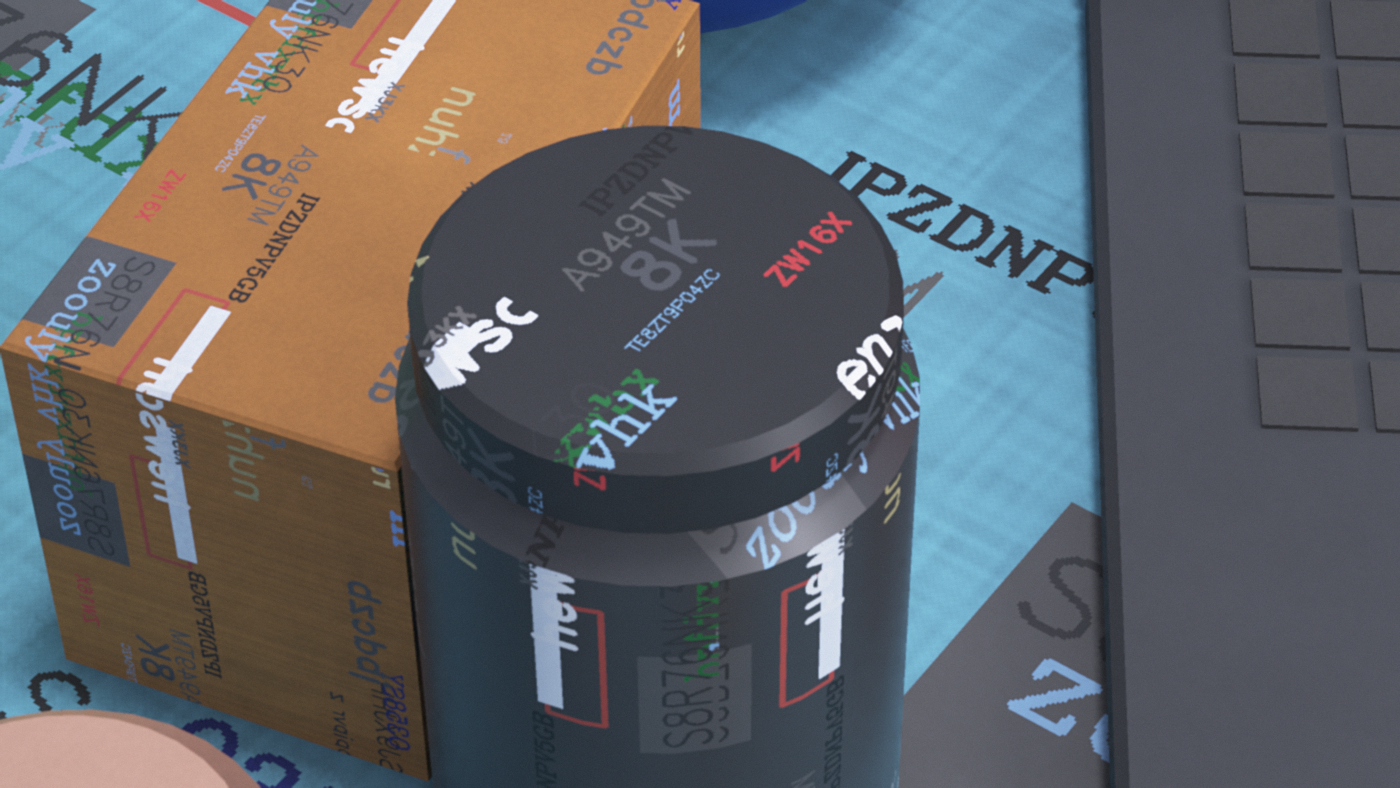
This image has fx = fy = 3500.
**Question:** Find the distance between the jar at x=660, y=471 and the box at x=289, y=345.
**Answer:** ~9.3 cm

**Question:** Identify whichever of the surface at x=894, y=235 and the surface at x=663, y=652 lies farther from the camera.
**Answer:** The surface at x=894, y=235

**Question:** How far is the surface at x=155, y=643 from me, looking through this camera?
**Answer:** ~55.2 cm

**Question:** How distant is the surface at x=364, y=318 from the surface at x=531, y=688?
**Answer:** ~7.2 cm

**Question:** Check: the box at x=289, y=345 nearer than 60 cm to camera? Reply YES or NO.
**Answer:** YES

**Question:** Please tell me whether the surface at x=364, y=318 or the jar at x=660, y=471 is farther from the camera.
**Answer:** The surface at x=364, y=318

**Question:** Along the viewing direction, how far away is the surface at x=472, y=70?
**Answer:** ~55.5 cm

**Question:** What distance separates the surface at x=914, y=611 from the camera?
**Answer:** ~57.3 cm

